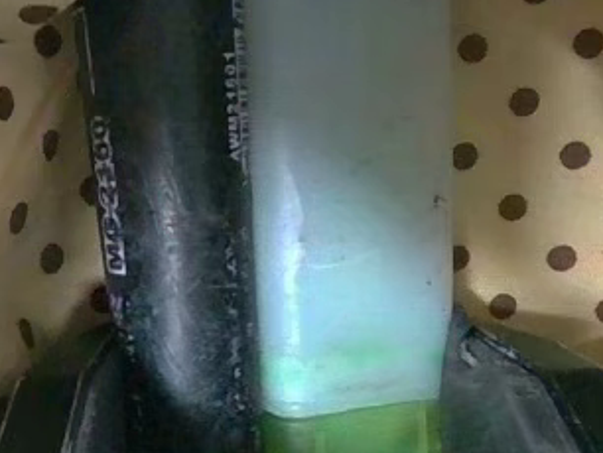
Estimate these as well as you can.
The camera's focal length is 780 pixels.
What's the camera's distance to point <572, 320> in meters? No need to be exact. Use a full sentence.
From the viewpoint of this photo, point <572, 320> is 0.10 m away.
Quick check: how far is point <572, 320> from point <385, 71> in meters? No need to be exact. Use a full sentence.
As the crow flies, point <572, 320> to point <385, 71> is 0.04 m.
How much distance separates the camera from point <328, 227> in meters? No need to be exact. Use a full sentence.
The estimated depth of point <328, 227> from the camera is 0.09 m.
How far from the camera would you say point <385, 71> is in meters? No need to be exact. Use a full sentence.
From the look of it, point <385, 71> is 0.09 m from the camera.
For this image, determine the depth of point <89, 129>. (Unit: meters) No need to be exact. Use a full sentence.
From where the picture was taken, point <89, 129> is about 0.09 m away.
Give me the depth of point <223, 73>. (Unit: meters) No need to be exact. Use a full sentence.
The distance between the lens and point <223, 73> is 0.08 m.
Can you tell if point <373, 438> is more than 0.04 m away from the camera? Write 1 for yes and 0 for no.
1
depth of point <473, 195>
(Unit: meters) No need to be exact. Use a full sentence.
The z-distance from the camera to point <473, 195> is 0.10 m.
